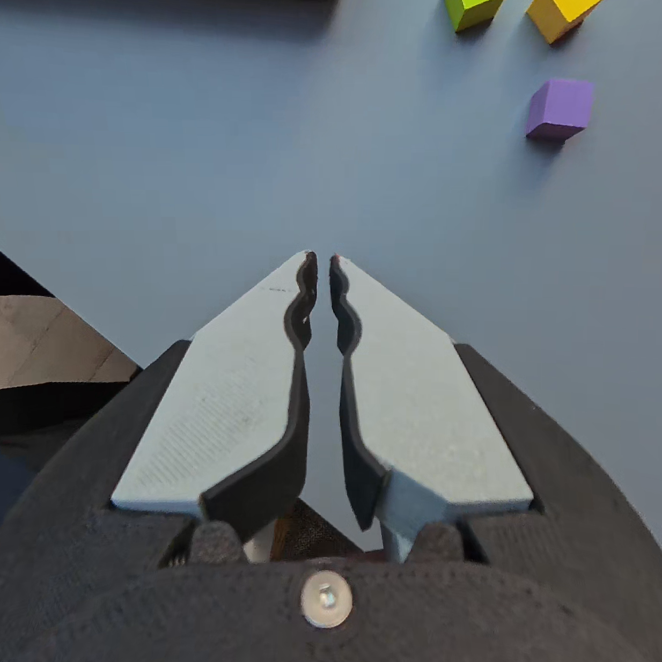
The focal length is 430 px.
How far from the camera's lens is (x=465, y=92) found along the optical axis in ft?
0.859

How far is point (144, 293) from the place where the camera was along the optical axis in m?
0.295

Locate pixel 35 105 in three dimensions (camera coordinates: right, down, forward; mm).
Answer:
(-200, -155, 279)

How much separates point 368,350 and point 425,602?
2.01 inches

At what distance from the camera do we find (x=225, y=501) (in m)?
0.067

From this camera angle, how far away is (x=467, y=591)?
0.053 metres

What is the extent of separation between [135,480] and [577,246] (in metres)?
0.287

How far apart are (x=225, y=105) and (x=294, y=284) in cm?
21.5

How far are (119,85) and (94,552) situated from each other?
30.9 cm

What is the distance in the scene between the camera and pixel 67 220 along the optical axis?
29.0 cm

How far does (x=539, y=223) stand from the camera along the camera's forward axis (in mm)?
272

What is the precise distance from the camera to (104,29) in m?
0.268

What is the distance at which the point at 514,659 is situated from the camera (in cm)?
4.8

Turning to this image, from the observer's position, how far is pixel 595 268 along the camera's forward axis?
274mm

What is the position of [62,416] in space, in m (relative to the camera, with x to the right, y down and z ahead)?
(-0.248, 0.075, 0.403)

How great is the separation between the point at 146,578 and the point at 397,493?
0.037 metres

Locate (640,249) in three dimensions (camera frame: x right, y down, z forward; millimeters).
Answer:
(194, -53, 270)

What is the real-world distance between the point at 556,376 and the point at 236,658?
28.5cm
